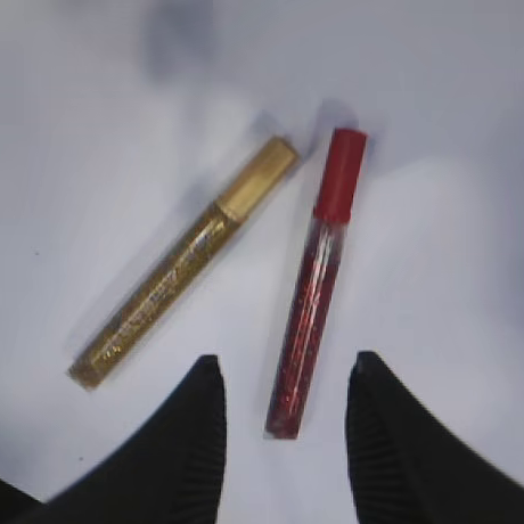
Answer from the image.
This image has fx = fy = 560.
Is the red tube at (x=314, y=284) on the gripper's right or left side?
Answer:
Right for the red tube at (x=314, y=284).
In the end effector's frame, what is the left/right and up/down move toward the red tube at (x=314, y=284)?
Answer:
You'd move 13 mm to the right and 21 mm down.
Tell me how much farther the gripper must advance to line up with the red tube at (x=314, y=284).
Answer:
79 mm ahead.
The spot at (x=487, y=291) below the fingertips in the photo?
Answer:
No.
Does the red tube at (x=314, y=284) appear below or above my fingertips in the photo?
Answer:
The red tube at (x=314, y=284) appears above the fingertips in the photo.
